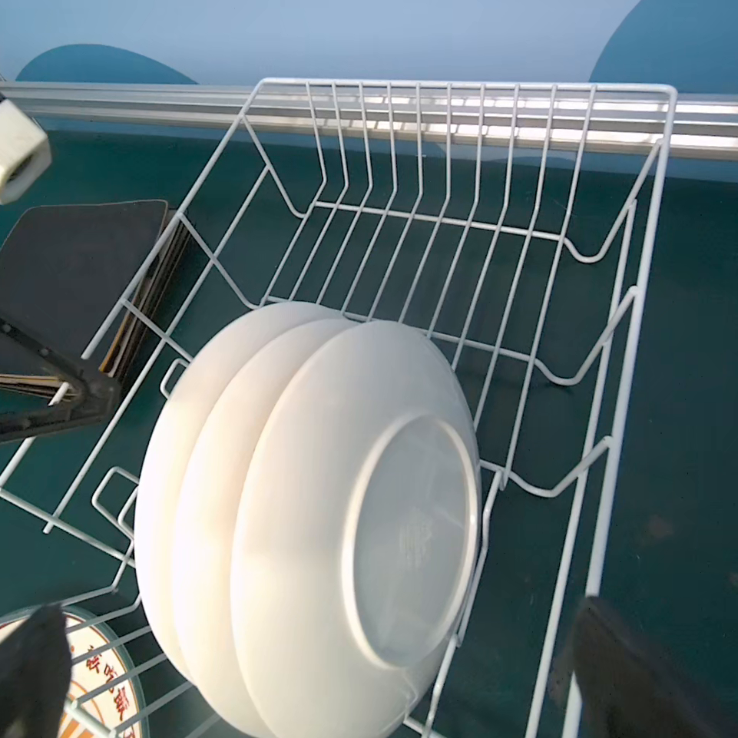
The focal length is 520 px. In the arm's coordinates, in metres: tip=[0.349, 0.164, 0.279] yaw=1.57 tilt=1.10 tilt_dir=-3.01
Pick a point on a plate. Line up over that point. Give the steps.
Plate: pixel (359, 507)
Spot straight below the gripper: (406, 683)
Gap right in the image ~ -0.006 m
Gap up in the image ~ 0.056 m
Image right, in the arm's axes = (cos(yaw), sin(yaw)) = (cos(1.57), sin(1.57)) = (0.001, 1.000)
Image up, in the arm's axes = (-sin(yaw), cos(yaw)) = (-1.000, 0.001)
Move = gap right * image right + gap up * image up = -0.006 * (0.001, 1.000) + 0.056 * (-1.000, 0.001) = (-0.056, -0.006) m
New position = tip + move = (0.349, 0.164) + (-0.056, -0.006) = (0.293, 0.158) m
Length of the move = sqrt((-0.056)**2 + (-0.006)**2) = 0.056 m
Lined up before moving (within 0.02 m)? 0.056 >= 0.02, so no
